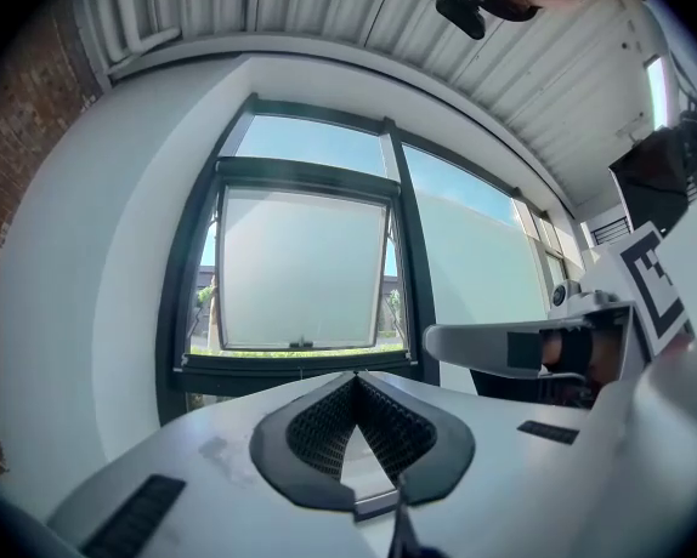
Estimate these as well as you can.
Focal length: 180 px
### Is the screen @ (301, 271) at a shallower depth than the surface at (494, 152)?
Yes

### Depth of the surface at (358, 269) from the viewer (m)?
0.933m

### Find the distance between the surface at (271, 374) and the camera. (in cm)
50.0cm

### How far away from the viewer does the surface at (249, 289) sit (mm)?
792mm

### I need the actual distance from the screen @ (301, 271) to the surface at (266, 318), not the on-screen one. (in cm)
28.6cm

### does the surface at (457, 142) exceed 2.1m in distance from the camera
No

